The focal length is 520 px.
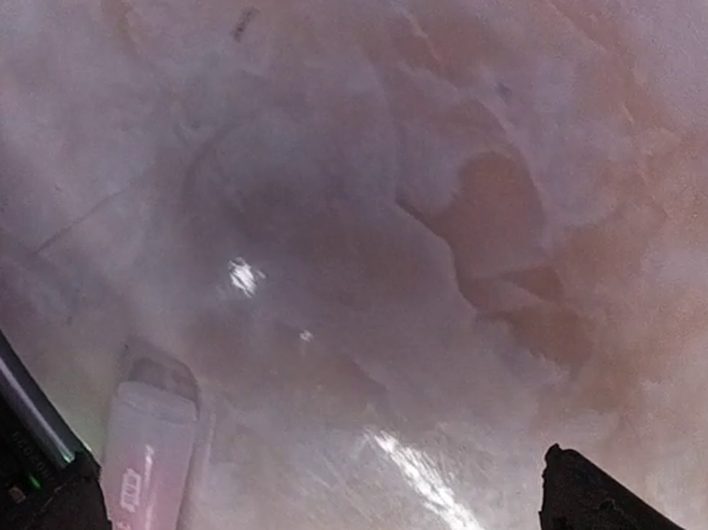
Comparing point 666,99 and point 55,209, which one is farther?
point 55,209

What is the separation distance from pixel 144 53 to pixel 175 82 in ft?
0.042

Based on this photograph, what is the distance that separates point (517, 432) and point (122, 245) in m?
0.112

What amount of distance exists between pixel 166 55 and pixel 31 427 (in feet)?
0.404

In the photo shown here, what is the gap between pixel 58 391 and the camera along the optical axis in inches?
5.37

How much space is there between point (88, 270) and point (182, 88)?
0.056 m

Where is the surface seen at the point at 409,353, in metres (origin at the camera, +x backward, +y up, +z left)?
(-0.122, -0.021, -0.013)

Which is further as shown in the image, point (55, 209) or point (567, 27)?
point (55, 209)

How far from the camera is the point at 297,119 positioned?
0.382ft

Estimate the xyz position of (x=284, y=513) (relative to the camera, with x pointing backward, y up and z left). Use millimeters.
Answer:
(-133, -70, 18)

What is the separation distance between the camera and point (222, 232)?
123mm

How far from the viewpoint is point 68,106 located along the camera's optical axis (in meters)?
0.122

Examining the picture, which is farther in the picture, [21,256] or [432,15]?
[21,256]

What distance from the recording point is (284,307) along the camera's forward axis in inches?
4.87

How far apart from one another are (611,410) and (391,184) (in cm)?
8.0

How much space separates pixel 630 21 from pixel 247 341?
0.405ft

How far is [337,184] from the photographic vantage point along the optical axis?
0.118 m

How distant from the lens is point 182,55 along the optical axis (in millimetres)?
117

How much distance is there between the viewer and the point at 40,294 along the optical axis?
0.132 metres

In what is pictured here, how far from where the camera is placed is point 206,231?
0.123 meters

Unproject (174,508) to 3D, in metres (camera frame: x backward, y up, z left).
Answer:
(-0.128, -0.068, 0.049)
